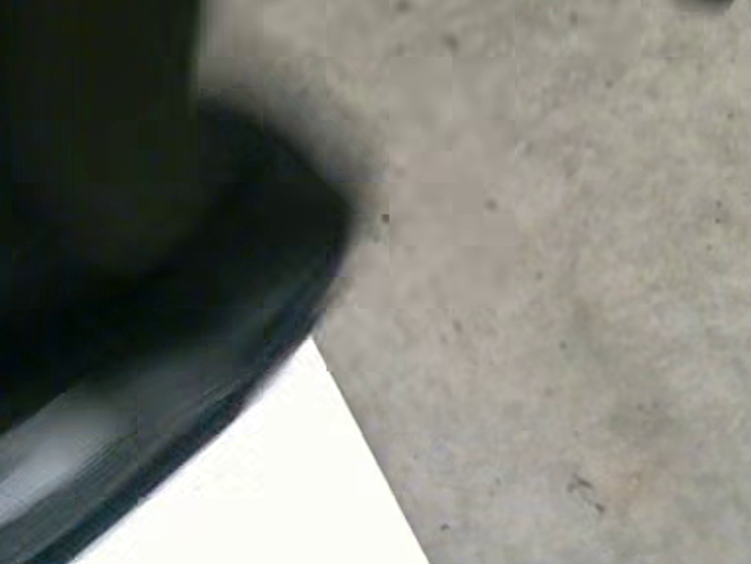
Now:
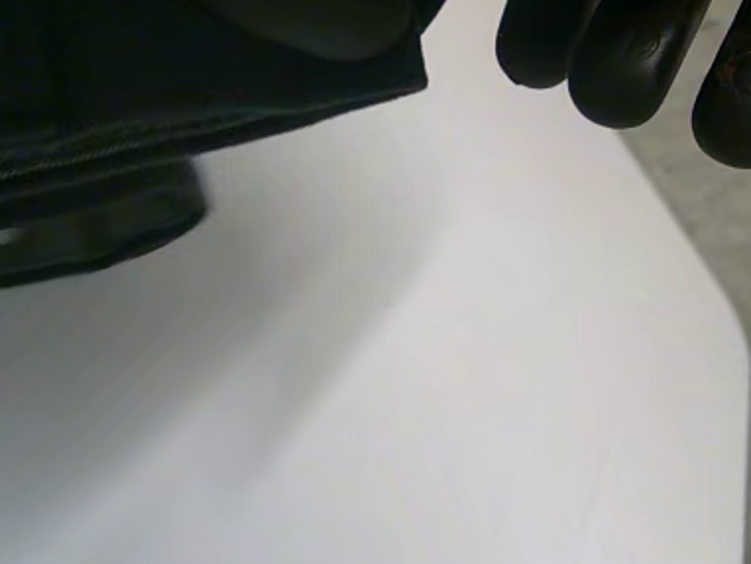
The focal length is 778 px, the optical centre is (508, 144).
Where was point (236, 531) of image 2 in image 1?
out of view
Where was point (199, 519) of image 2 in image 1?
out of view
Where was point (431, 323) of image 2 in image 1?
out of view
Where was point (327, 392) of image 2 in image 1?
out of view
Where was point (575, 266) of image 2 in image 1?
out of view
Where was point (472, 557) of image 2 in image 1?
out of view
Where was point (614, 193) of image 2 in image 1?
out of view
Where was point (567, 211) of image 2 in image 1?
out of view
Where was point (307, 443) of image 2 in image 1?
out of view
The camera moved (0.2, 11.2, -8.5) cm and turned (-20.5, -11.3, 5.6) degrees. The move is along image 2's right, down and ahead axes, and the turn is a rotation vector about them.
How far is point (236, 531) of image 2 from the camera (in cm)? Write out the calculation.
In image 1: out of view, so can't triangulate
Depth ≈ 24.8 cm
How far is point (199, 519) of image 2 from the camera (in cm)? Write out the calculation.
In image 1: out of view, so can't triangulate
Depth ≈ 24.2 cm
